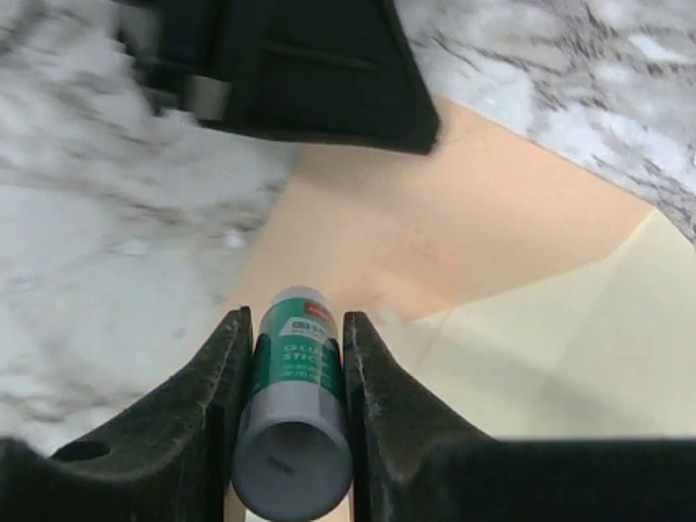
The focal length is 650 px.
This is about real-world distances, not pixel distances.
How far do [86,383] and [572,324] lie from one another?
0.620 feet

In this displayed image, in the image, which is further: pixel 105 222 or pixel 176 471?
pixel 105 222

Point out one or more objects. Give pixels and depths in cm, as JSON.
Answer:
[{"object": "green-and-grey glue stick", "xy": [294, 394], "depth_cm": 10.6}]

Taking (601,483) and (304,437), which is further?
(304,437)

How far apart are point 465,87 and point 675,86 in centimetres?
6.6

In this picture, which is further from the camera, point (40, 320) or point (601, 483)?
point (40, 320)

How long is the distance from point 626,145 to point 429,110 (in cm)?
6.5

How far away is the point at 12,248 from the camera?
0.853 ft

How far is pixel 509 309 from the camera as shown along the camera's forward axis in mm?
223

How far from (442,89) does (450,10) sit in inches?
1.03

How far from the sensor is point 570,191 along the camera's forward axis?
21.4 centimetres

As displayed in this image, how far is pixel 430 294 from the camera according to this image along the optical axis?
0.746 feet

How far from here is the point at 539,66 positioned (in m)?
0.211

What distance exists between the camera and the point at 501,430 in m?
0.229

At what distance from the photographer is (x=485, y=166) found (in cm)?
21.8

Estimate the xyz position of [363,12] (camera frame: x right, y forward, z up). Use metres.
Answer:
(0.004, 0.176, 0.069)

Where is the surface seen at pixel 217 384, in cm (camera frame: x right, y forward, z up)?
(-2.0, 10.0, -1.9)

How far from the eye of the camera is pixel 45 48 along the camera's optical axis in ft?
0.807
